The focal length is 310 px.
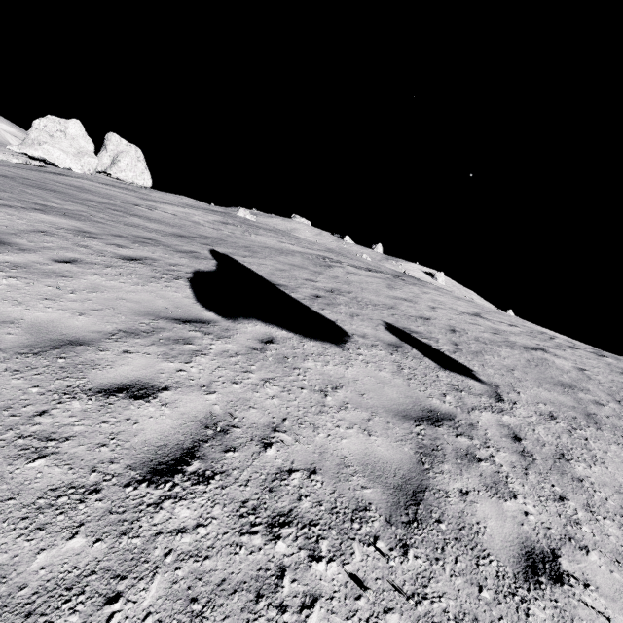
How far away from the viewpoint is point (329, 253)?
1948cm

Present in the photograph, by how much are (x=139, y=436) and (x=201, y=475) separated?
676 mm

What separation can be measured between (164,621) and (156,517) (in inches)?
23.8

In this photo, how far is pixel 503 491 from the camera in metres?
3.51

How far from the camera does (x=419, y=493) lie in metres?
3.10

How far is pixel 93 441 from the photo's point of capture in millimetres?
2549

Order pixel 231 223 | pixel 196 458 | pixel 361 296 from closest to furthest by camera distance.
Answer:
pixel 196 458 < pixel 361 296 < pixel 231 223

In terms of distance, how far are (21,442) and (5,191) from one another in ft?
35.7

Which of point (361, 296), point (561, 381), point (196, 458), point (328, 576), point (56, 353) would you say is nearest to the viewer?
point (328, 576)

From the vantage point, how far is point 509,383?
6.95 metres

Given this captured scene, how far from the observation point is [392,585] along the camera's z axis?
2.21m

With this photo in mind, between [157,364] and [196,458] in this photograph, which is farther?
[157,364]

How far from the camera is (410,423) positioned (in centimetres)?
421

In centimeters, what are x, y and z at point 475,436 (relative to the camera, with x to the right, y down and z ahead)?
(232, 177, 441)

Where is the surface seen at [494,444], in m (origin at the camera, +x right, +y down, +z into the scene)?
(2.58, 1.87, 4.38)

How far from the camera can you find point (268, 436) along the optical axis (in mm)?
3195

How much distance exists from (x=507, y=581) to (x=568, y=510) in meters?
1.70

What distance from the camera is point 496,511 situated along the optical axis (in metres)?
3.18

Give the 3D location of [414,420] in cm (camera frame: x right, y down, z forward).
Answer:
(143, 151, 434)

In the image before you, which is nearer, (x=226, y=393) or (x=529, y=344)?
(x=226, y=393)

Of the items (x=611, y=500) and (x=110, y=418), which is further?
(x=611, y=500)

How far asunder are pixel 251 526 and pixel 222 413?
1.24 metres

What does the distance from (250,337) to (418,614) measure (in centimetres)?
390
